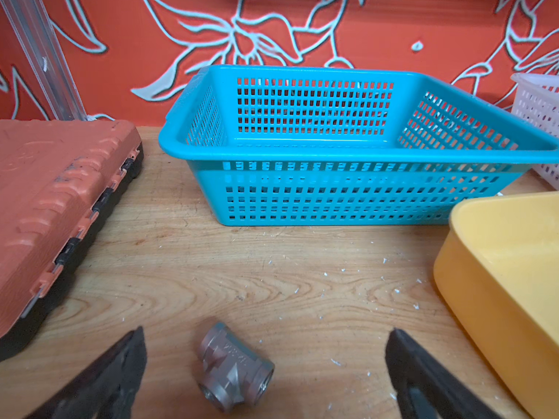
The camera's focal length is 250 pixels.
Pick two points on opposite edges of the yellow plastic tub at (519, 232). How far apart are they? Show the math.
Actual size ~ 15.7 cm
Edge pixels: (523, 194), (523, 407)
Size in the image = 407 - 194 = 213 px
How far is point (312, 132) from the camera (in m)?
0.413
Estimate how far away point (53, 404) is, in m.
0.061
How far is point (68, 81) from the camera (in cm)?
42.3
